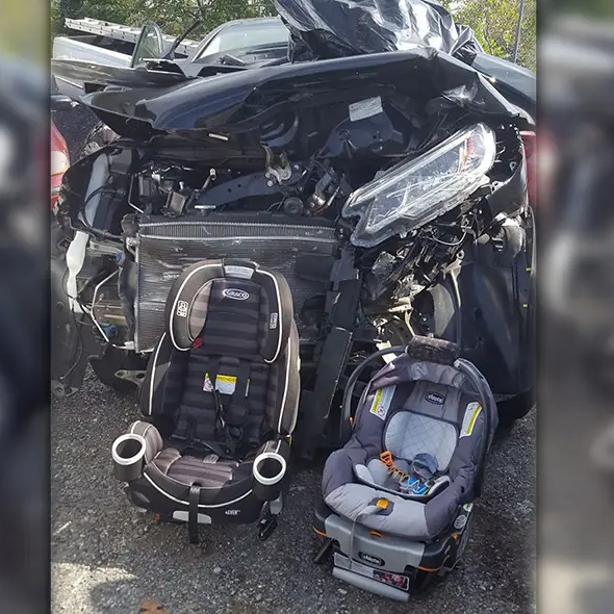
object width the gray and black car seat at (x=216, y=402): 1.6 feet
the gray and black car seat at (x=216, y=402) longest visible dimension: 2.9 feet
